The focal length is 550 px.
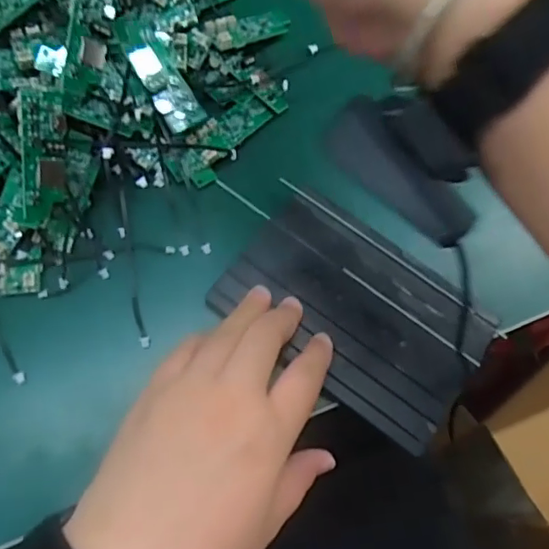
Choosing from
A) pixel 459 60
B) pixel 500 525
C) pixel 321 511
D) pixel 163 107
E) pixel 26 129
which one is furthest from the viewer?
pixel 500 525

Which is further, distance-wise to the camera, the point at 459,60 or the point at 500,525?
the point at 500,525

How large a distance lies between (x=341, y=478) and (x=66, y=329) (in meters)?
0.227

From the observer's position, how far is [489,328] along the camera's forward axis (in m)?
0.329

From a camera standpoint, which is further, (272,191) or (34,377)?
(272,191)

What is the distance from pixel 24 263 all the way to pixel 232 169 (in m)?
0.138

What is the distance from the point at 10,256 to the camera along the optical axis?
316 mm

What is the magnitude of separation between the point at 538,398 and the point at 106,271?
557 mm

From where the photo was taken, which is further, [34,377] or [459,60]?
[34,377]

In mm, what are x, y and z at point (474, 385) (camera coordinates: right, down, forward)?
(250, 139, 690)

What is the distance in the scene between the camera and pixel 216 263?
335 mm

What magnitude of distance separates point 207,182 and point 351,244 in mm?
98

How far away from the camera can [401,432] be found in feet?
1.000

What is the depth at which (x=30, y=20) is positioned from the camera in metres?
0.318

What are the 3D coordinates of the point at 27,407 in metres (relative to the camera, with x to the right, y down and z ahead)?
(-0.135, 0.072, 0.300)

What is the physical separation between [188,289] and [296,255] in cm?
6.8

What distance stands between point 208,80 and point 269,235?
4.72 inches

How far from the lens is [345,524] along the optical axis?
0.393 meters

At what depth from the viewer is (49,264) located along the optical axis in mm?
321

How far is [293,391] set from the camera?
261mm

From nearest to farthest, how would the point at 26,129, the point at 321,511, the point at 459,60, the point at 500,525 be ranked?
the point at 459,60, the point at 26,129, the point at 321,511, the point at 500,525

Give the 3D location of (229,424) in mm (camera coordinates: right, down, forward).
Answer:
(-19, 64, 234)

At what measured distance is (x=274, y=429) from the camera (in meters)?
0.244
